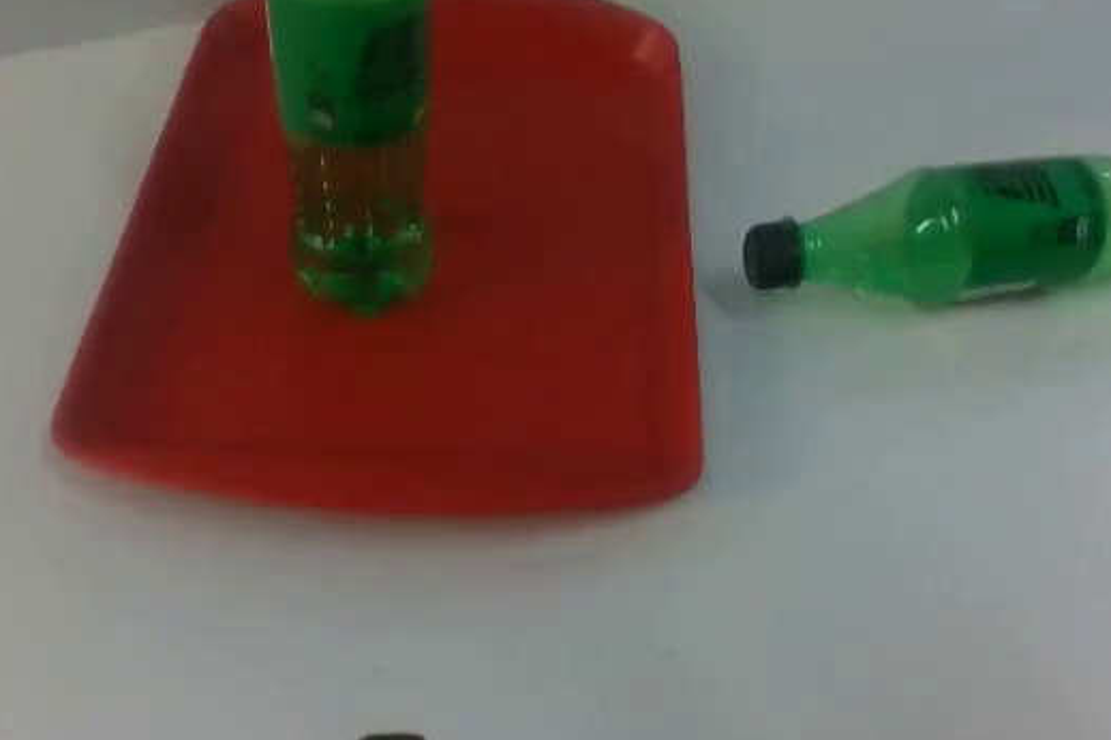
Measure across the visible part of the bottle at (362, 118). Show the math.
Physical size ~ 5.5 cm
Opposite edges: (281, 118), (424, 118)
Size in pixels = 424 - 281 = 143 px
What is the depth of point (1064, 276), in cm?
56.8
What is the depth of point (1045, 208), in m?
0.55
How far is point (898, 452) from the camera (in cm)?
53.1
